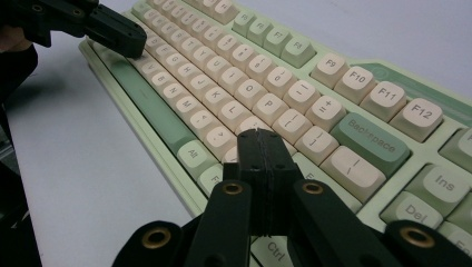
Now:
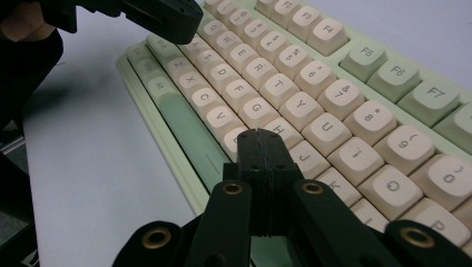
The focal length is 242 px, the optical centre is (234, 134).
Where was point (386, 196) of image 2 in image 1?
[245, 94]
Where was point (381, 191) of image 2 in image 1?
[242, 92]
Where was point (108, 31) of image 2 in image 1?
hidden
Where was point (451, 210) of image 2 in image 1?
[279, 96]
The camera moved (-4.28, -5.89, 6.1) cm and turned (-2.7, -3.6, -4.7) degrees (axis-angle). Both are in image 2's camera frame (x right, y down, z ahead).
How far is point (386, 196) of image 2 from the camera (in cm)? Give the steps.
In image 1: (245, 94)
Lens distortion: small
Corrected for the turn = (245, 94) rotated by (2.7, 3.6, 4.7) degrees = (264, 84)
Parallax in x = 264 − 386 = -122 px
Pixels from centre = 264 − 234 = 30 px
Depth = (focal length × move right − pixels from centre × move ahead) / parallax = (242 × (-4.28) − 30 × 6.1) / (-122) = (-1035.76 − 183) / (-122) = -1218.76 / (-122) = 10.0 cm
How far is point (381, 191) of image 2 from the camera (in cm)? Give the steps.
In image 1: (242, 92)
Lens distortion: small
Corrected for the turn = (242, 92) rotated by (2.7, 3.6, 4.7) degrees = (261, 81)
Parallax in x = 261 − 381 = -120 px
Pixels from centre = 261 − 234 = 27 px
Depth = (focal length × move right − pixels from centre × move ahead) / parallax = (242 × (-4.28) − 27 × 6.1) / (-120) = (-1035.76 − 164.7) / (-120) = -1200.46 / (-120) = 10.0 cm
